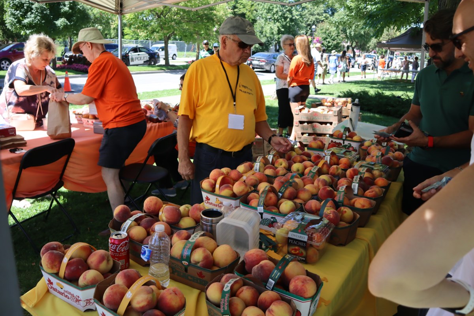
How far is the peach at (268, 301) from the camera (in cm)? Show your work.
Opposite edges: (258, 306), (276, 293)
Physical size ≈ 8.5 cm
Size in pixels = √((276 − 258)² + (306 − 293)²) = 22 px
Focal length ≈ 370 px
Depth = focal length × physical size ÷ size in pixels = 370 × 8.5 ÷ 22 = 143.0 cm
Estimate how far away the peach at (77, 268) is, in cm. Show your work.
Opposite edges: (65, 268), (88, 268)
Physical size ≈ 9.5 cm
Size in pixels = 88 − 65 = 23 px
Depth = focal length × physical size ÷ size in pixels = 370 × 9.5 ÷ 23 = 152.8 cm
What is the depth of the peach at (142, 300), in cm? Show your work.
Opposite edges: (130, 300), (157, 300)
Physical size ≈ 9.2 cm
Size in pixels = 157 − 130 = 27 px
Depth = focal length × physical size ÷ size in pixels = 370 × 9.2 ÷ 27 = 126.1 cm
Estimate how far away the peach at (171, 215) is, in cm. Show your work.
Opposite edges: (171, 205), (171, 224)
Physical size ≈ 10.3 cm
Size in pixels = 224 − 205 = 19 px
Depth = focal length × physical size ÷ size in pixels = 370 × 10.3 ÷ 19 = 200.6 cm
